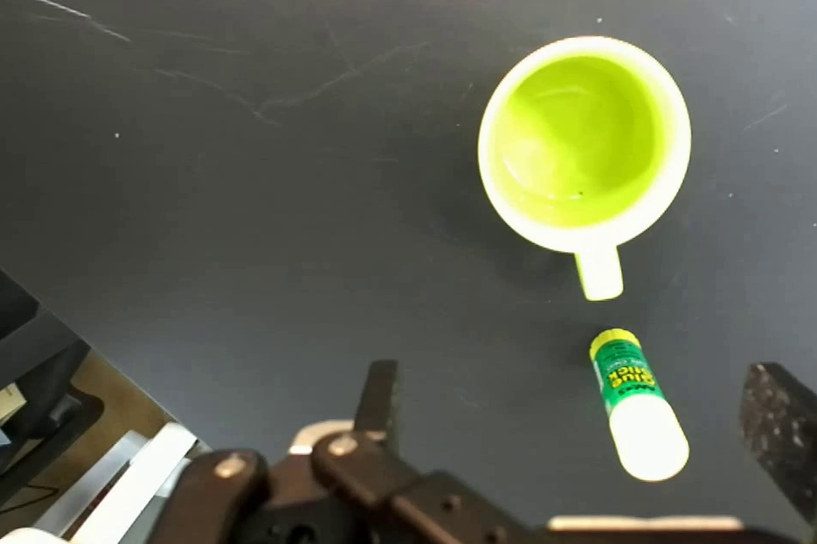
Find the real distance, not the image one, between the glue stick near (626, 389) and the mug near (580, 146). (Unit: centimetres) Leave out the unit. 13.3
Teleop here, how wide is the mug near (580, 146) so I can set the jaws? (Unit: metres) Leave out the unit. 0.086
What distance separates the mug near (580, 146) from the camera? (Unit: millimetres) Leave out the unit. 344
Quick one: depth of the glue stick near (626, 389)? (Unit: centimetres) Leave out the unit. 31.6
